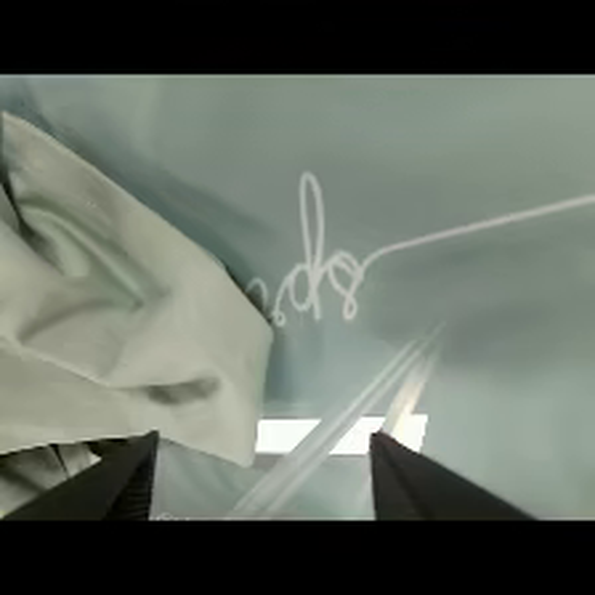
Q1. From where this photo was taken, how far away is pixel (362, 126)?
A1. I'd estimate 6.2 inches.

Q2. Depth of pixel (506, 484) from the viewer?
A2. Approximately 7.3 inches.

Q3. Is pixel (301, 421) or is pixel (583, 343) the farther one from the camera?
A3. Pixel (301, 421) is farther.

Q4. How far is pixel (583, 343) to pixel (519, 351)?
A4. It comes to 0.6 inches.

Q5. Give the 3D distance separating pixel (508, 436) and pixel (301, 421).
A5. Best guess: 3.0 inches.

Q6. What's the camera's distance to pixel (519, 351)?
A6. 6.3 inches, roughly.

